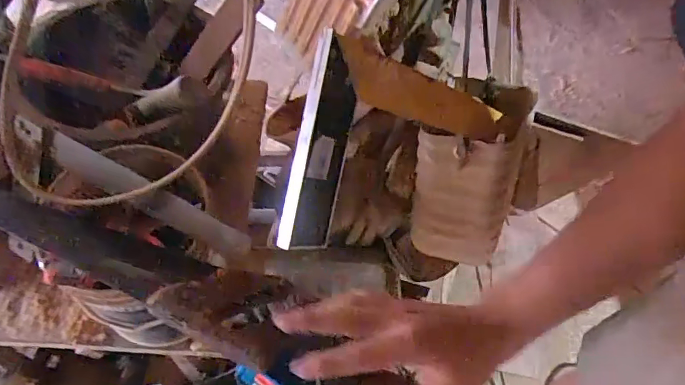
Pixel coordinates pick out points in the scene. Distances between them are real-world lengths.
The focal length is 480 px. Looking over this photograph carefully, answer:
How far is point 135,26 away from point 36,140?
0.781ft

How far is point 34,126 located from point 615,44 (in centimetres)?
202.1

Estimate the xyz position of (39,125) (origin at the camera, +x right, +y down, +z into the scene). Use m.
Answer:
(-0.318, -0.070, 0.503)

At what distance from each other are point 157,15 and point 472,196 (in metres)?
0.491

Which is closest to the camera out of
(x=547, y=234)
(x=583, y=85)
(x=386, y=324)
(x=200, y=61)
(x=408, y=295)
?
(x=386, y=324)

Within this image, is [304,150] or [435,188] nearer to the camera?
[304,150]

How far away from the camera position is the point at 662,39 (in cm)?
186.9

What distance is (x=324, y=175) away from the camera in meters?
0.342

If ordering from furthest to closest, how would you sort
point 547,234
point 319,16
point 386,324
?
point 547,234 > point 319,16 > point 386,324

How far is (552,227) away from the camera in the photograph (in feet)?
4.395

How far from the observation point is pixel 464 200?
0.544 meters

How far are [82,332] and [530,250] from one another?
3.723 ft

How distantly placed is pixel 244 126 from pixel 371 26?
0.167 metres

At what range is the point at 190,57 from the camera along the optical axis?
2.103 ft

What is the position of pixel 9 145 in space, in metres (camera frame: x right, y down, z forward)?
(-0.349, -0.049, 0.502)

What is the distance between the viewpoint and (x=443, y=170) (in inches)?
20.81

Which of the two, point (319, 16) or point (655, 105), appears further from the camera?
point (655, 105)

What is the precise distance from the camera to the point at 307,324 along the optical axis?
0.364m

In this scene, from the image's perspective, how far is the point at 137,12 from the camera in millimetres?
658

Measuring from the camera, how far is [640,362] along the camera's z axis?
56.8cm

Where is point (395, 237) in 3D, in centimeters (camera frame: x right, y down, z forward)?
(8.1, 6.9, 72.8)

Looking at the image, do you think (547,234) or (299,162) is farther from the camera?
(547,234)

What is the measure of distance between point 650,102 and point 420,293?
165.1cm
